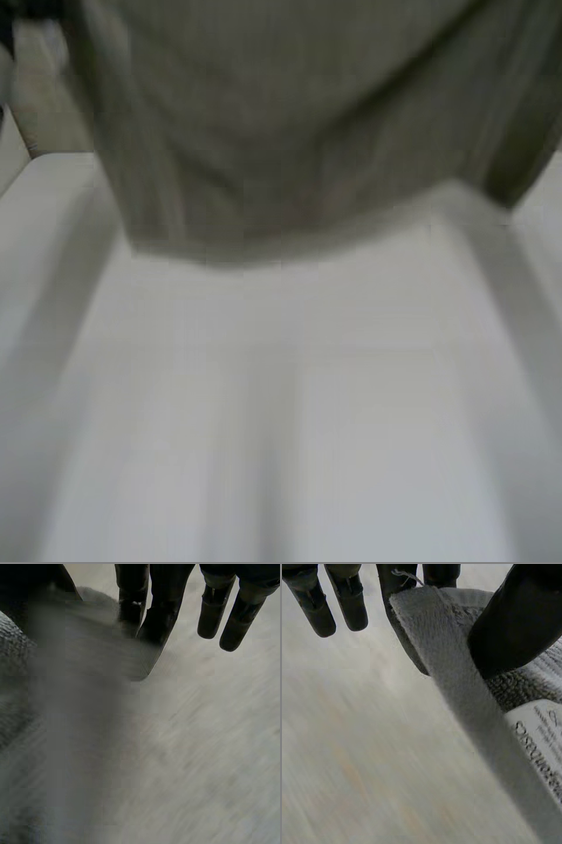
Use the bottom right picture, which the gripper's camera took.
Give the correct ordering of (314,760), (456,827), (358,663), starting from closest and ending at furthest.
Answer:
(456,827) → (314,760) → (358,663)

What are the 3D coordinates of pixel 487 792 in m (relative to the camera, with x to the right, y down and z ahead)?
(0.124, 0.169, 0.480)

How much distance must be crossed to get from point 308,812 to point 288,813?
1.63 inches

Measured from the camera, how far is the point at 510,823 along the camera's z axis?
0.454 metres

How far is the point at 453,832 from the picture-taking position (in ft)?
1.503

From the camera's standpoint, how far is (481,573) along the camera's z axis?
2.282ft

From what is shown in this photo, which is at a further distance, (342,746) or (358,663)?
(358,663)

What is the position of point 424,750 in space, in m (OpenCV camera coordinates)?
(0.005, 0.095, 0.531)

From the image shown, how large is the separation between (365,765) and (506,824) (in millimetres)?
294

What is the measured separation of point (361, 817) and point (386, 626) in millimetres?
473

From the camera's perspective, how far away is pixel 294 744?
577 millimetres

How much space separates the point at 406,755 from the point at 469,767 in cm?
13.1

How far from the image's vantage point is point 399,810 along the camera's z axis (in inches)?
19.08

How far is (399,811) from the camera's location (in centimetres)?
48.4

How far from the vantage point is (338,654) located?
676mm

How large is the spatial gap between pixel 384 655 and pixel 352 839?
0.415 meters

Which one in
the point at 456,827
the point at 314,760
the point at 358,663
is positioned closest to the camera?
the point at 456,827

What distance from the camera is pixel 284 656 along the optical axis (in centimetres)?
69.6

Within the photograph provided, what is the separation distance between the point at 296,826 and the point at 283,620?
22.44 inches

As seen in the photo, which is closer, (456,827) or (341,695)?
(456,827)

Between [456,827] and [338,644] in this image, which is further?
[338,644]

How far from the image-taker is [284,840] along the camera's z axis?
0.490 m

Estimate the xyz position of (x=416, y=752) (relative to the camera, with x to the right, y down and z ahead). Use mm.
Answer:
(-11, 100, 531)
